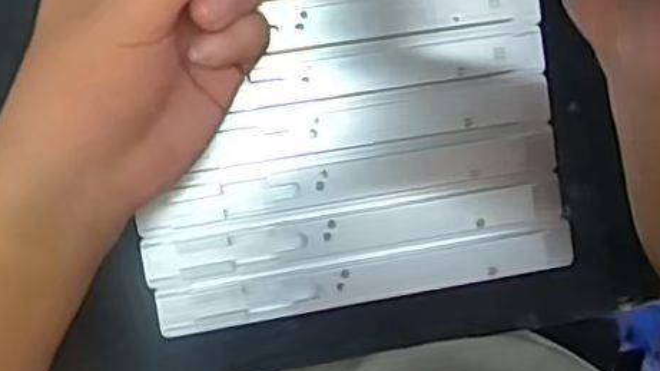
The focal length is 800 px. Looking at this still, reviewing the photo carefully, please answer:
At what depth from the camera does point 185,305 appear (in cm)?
40.0

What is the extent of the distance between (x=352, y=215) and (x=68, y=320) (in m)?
0.14

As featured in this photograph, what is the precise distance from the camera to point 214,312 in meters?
0.40

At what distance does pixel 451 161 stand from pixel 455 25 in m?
0.07

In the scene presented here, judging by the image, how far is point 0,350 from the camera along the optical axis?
0.34 meters

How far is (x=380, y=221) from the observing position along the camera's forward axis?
0.40m

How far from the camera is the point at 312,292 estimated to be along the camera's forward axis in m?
0.40

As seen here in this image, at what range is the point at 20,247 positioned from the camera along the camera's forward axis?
1.032 feet

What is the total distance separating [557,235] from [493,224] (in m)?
0.04

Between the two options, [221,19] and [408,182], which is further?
[408,182]

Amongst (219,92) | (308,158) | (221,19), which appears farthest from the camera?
(308,158)

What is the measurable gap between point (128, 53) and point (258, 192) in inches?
4.94

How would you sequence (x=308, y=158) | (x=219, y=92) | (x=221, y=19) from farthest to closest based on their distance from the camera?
(x=308, y=158) → (x=219, y=92) → (x=221, y=19)

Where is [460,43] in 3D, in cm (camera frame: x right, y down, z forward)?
(6.5, -7.1, 39.9)

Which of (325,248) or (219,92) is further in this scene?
(325,248)

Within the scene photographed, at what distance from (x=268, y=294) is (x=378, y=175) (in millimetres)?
81

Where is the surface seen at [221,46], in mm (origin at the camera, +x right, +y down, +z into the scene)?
(-43, -55, 316)

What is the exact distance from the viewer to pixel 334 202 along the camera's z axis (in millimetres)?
397

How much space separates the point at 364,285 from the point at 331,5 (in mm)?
140

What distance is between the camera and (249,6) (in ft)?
1.05

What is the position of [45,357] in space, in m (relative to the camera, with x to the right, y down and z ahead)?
(-0.125, 0.076, 0.355)

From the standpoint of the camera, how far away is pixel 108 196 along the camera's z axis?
32.2 cm

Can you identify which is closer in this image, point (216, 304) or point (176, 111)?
point (176, 111)
